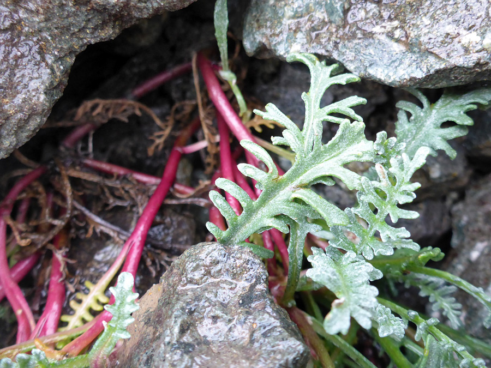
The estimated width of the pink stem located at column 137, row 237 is 0.4 centimeters.
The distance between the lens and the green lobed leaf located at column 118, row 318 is 9.8 centimeters.
